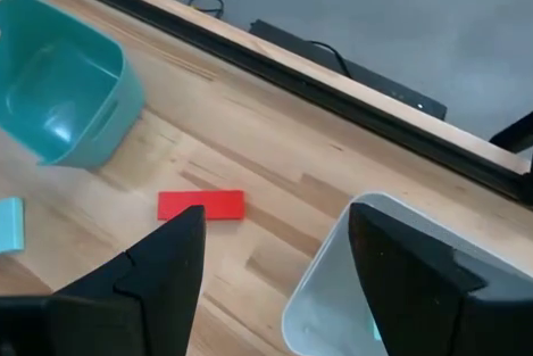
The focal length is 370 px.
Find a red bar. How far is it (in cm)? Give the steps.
Pixel: (223, 201)
Opposite edges: (158, 205), (243, 204)
Size in pixels = √((243 - 158)² + (205 - 204)²) = 85 px
True size ≈ 9.1 cm
Distance = focal length × true size / size in pixels = 370 × 9.1 / 85 = 39.6 cm
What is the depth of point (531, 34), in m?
1.239
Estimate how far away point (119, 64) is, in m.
0.431
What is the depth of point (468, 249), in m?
0.273
